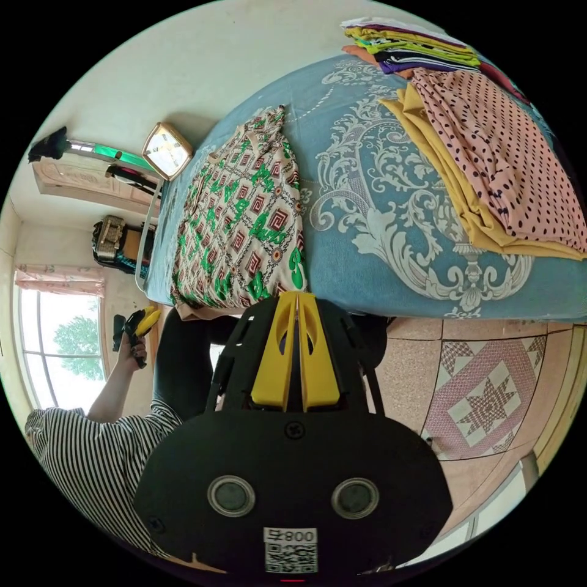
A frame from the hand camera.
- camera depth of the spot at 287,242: 29.9 cm.
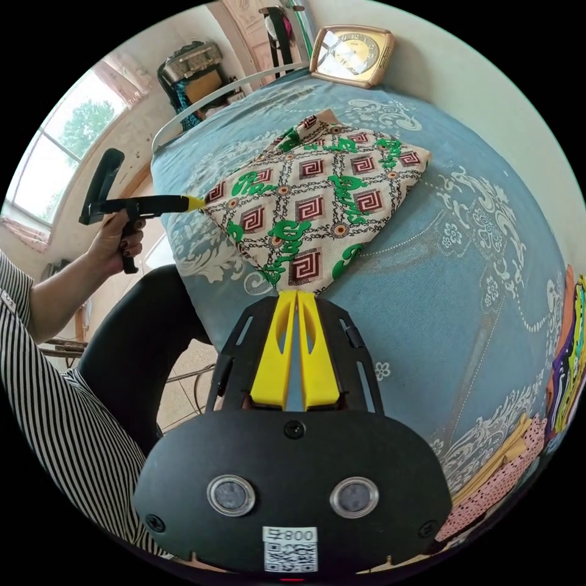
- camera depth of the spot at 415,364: 20.8 cm.
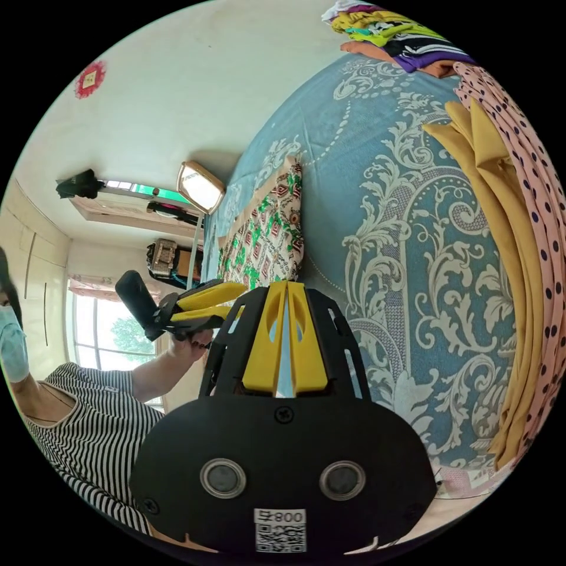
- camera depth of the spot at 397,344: 15.1 cm.
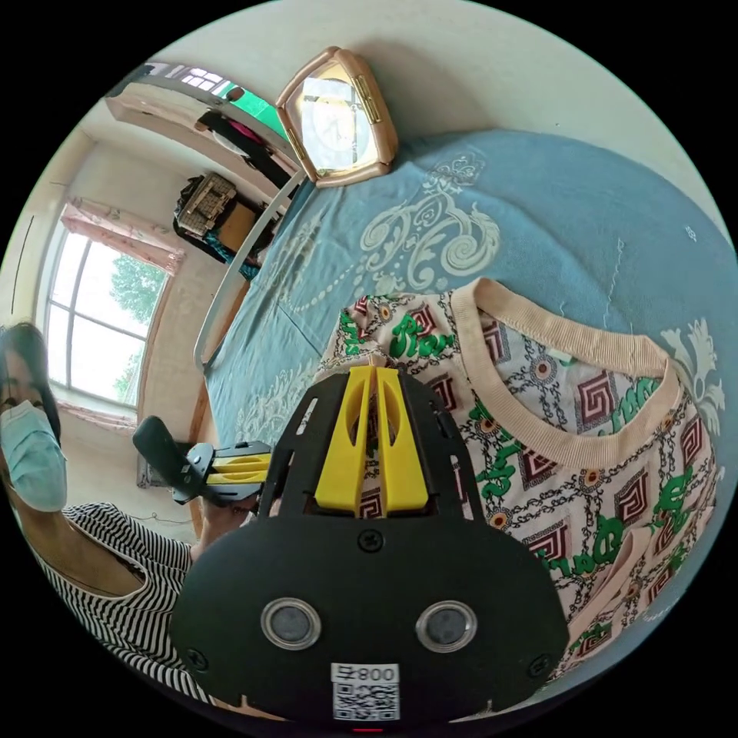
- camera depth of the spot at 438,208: 29.2 cm.
